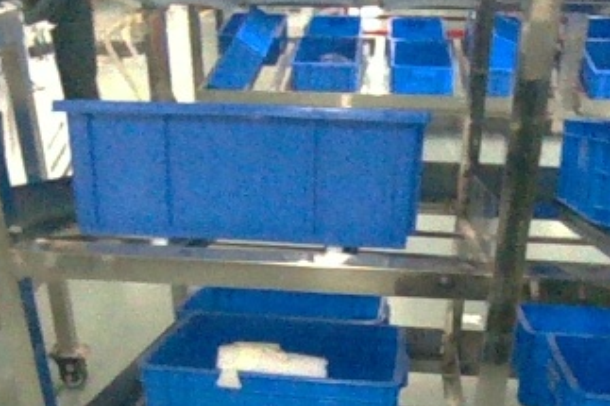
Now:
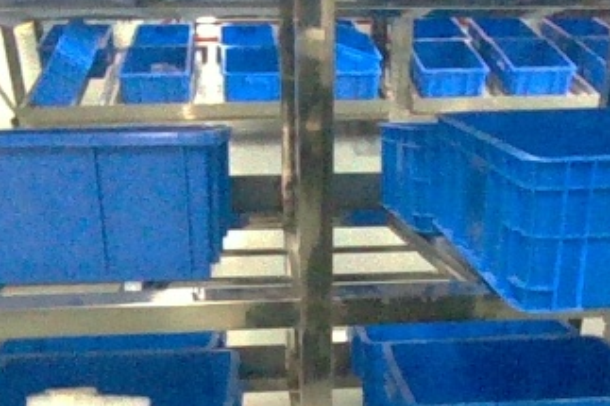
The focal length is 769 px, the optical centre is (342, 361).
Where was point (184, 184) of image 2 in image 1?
[392, 160]
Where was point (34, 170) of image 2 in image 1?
[261, 138]
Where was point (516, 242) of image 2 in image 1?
out of view
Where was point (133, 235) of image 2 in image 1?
[340, 203]
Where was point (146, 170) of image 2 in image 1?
[360, 144]
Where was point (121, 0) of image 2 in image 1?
out of view
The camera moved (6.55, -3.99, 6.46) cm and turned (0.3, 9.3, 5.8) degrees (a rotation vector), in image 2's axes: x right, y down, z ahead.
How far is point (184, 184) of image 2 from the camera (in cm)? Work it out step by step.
In image 1: (392, 160)
Lens distortion: small
With the camera's turn undone = (392, 160) rotated by (-0.3, -9.3, -5.8) degrees = (247, 166)
Shift in x = 247 − 184 = 63 px
Pixels from centre = 247 − 342 = -95 px
Depth = (focal length × move right − pixels from centre × move ahead) ÷ shift = (769 × 6.55 − (-95) × 6.46) ÷ 63 = (5036.95 − (-613.7)) ÷ 63 = 5650.65 ÷ 63 = 89.7 cm
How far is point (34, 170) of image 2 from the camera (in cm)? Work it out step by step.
In image 1: (261, 138)
Lens distortion: small
With the camera's turn undone = (261, 138) rotated by (-0.3, -9.3, -5.8) degrees = (109, 151)
Shift in x = 109 − 34 = 75 px
Pixels from centre = 109 − 342 = -233 px
Depth = (focal length × move right − pixels from centre × move ahead) ÷ shift = (769 × 6.55 − (-233) × 6.46) ÷ 75 = (5036.95 − (-1505.18)) ÷ 75 = 6542.13 ÷ 75 = 87.2 cm
